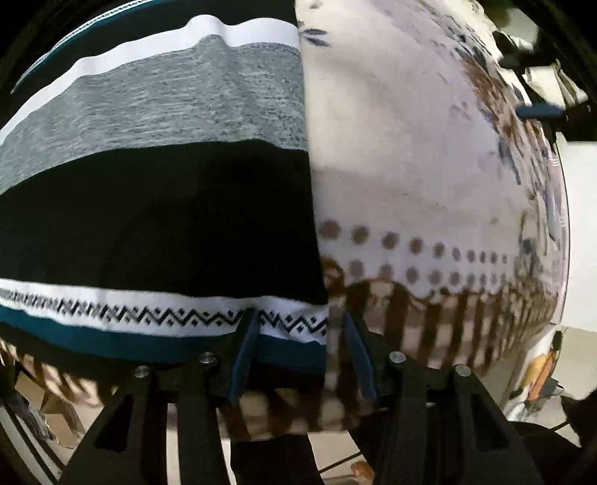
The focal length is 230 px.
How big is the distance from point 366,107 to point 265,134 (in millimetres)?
74

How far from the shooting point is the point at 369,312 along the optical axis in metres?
0.138

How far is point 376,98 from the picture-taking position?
131 mm

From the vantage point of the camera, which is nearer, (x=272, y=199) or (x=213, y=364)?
(x=213, y=364)

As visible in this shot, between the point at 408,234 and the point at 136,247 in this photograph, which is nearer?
the point at 136,247

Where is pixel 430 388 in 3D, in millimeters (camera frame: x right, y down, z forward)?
(46, 49, 61)

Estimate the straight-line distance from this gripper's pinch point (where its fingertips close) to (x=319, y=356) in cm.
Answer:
3.2

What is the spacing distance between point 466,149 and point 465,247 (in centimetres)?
9.3

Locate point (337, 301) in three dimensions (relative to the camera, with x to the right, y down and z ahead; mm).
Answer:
(21, 30, 132)

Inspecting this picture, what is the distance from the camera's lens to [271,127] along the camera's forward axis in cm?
11.7

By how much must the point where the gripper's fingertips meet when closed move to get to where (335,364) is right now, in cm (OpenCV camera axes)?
(2.2, 3.9, 0.3)

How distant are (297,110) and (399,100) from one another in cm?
8.5

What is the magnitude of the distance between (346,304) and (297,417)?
88 mm

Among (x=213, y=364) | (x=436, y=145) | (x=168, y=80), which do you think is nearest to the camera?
(x=213, y=364)

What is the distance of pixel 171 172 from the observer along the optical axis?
106mm

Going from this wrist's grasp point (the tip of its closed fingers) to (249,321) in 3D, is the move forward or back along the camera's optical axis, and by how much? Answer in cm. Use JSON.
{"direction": "back", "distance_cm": 2.5}

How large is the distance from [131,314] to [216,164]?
102 mm

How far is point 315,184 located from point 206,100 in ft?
0.286

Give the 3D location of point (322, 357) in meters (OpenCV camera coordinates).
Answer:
(0.013, 0.066, 0.130)

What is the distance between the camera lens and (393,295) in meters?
0.141

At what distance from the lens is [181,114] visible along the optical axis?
0.343ft

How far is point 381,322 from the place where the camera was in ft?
0.462

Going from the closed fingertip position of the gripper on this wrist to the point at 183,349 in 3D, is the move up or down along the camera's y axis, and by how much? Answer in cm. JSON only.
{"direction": "down", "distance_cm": 2.3}

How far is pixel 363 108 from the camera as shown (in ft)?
0.423

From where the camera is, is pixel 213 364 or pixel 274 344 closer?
pixel 213 364

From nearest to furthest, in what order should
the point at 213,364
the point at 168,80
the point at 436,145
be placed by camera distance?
1. the point at 213,364
2. the point at 168,80
3. the point at 436,145

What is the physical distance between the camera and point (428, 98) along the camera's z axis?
0.141 metres
